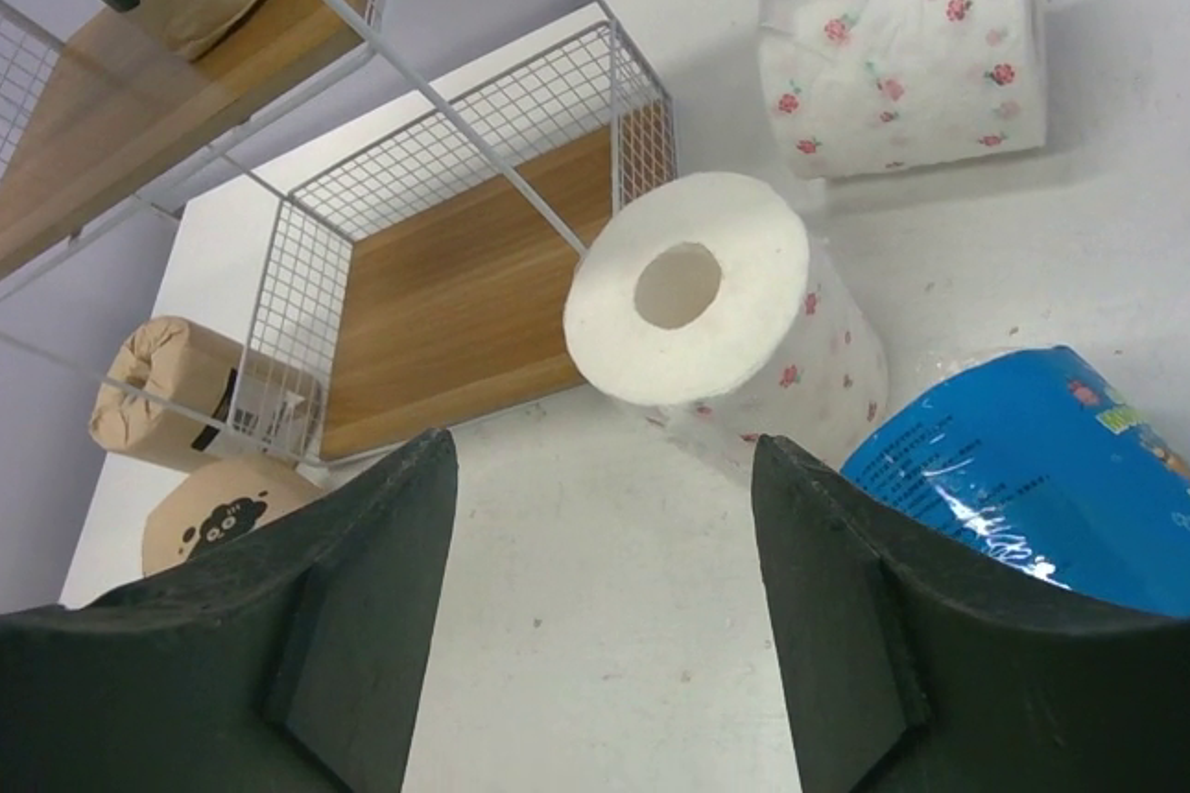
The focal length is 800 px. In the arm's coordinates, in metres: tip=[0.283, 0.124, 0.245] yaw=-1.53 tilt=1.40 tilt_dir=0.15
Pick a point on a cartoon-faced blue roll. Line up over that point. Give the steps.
Cartoon-faced blue roll: pixel (1023, 461)
Where the gripper would land: (920, 628)
Error right in the image ≈ 0.060 m
Error up in the image ≈ 0.029 m
Image right, in the arm's axes = (cos(yaw), sin(yaw)) = (cos(-1.53), sin(-1.53)) = (0.041, -0.999)
Image up, in the arm's axes = (-sin(yaw), cos(yaw)) = (0.999, 0.041)
Move = error right × image right + error up × image up = 0.060 × (0.041, -0.999) + 0.029 × (0.999, 0.041) = (0.031, -0.059) m
New position = tip + move = (0.283, 0.124) + (0.031, -0.059) = (0.314, 0.065) m
Length of the move = √(0.031² + (-0.059)²) = 0.067 m
Lined up to begin with (within 0.02 m)? 0.067 ≥ 0.02, so no
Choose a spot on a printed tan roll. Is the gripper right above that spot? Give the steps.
Printed tan roll: pixel (246, 489)
Where the gripper would land: (920, 628)
Error right in the image ≈ -0.361 m
Error up in the image ≈ 0.098 m
Image right, in the arm's axes = (cos(yaw), sin(yaw)) = (cos(-1.53), sin(-1.53)) = (0.041, -0.999)
Image up, in the arm's axes = (-sin(yaw), cos(yaw)) = (0.999, 0.041)
Move = error right × image right + error up × image up = -0.361 × (0.041, -0.999) + 0.098 × (0.999, 0.041) = (0.083, 0.365) m
New position = tip + move = (0.283, 0.124) + (0.083, 0.365) = (0.366, 0.489) m
Length of the move = √(0.083² + 0.365²) = 0.374 m
Lined up (within 0.02 m)? 0.374 ≥ 0.02, so no
